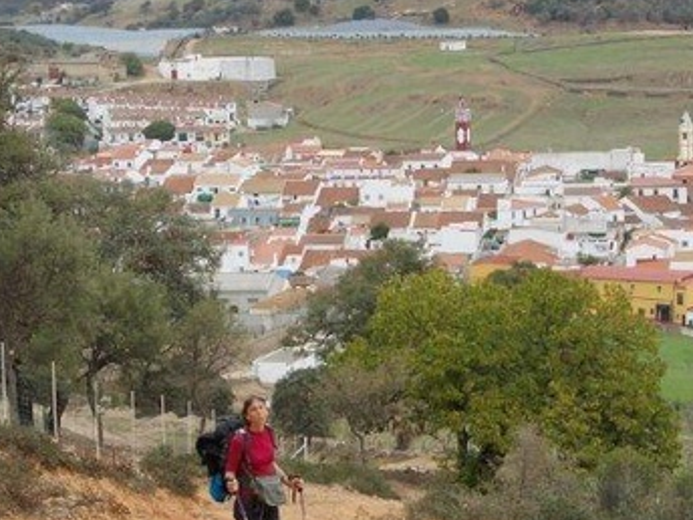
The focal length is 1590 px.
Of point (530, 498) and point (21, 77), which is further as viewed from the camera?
point (21, 77)

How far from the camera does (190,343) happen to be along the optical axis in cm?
3049

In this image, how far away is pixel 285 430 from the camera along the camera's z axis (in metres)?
35.2

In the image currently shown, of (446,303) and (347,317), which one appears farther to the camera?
(347,317)

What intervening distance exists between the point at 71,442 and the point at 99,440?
58 cm

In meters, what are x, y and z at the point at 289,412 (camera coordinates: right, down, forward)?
(-1.28, 3.39, 35.30)

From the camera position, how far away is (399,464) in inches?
1283

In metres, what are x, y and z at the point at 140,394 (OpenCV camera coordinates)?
(-3.83, 2.48, 29.37)

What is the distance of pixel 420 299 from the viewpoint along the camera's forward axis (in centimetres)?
2928

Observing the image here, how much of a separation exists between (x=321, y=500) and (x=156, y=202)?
19203mm

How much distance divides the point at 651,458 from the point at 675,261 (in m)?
51.3

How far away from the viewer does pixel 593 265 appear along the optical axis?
77.5m

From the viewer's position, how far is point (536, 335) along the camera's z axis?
87.9 feet

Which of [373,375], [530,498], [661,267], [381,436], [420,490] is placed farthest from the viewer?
[661,267]

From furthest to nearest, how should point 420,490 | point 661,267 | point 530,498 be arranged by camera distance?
point 661,267 > point 420,490 > point 530,498

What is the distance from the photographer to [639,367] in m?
26.7

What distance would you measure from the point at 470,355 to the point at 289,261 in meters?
47.6

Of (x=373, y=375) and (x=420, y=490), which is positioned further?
(x=373, y=375)

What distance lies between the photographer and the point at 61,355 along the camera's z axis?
20257mm

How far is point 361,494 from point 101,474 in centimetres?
619

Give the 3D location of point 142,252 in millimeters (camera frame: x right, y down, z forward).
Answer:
(-4469, -151, 34776)

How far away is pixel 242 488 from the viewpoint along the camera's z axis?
30.9ft

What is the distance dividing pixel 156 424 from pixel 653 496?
46.3ft
